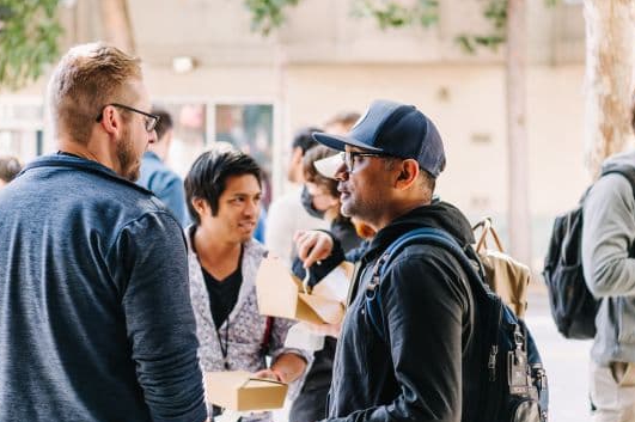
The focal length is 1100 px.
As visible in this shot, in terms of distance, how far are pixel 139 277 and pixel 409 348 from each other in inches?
26.6

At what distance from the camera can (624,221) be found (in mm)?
4808

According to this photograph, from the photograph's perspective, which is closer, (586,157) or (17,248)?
(17,248)

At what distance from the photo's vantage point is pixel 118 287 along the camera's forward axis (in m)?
2.66

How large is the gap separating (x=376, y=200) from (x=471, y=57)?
1689cm

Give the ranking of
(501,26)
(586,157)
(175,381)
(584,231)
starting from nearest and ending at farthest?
1. (175,381)
2. (584,231)
3. (586,157)
4. (501,26)

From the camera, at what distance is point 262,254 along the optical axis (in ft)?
14.2

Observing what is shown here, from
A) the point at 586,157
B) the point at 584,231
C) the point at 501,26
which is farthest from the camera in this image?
the point at 501,26

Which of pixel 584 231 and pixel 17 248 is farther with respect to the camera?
pixel 584 231

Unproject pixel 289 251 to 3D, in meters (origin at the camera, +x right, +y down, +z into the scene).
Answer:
(-0.13, 0.20, 5.34)

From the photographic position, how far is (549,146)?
779 inches

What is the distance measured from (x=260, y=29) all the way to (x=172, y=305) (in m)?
15.8

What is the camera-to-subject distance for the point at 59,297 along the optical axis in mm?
2680

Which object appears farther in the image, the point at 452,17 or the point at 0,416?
the point at 452,17

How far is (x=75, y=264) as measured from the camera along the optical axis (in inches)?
105

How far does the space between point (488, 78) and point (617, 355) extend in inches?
598

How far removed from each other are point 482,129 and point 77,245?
17532 mm

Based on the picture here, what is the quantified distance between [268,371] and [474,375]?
3.88 ft

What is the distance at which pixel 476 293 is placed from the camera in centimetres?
288

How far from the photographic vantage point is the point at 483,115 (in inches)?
774

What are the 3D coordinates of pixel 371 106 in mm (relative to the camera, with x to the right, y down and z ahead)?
(151, -292, 3082)

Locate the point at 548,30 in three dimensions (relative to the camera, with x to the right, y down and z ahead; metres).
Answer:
(4.11, -3.22, 19.48)

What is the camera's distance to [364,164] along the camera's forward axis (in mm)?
2984
